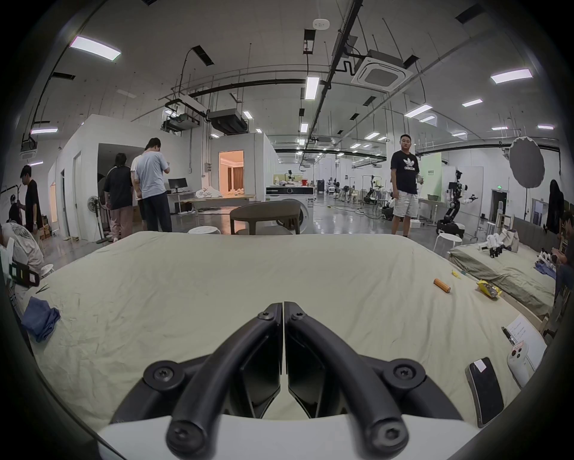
How much distance lies between the spot at column 326, row 189 and the spot at column 230, row 203, point to point (meters)?
about 6.07 metres
How much distance lies between the spot at column 370, row 169 and the spot at column 351, row 164, point to point (meters)?
about 0.97 metres
How much distance lies between the spot at column 356, row 262 and the spot at column 176, row 311, point to point (meters)?
about 0.64 metres
Need the closer of the spot at column 351, row 164 and the spot at column 176, row 311 to the camera.
the spot at column 176, row 311
For this image, determine the depth of the spot at column 326, row 189. (Unit: meters)
about 7.35 metres
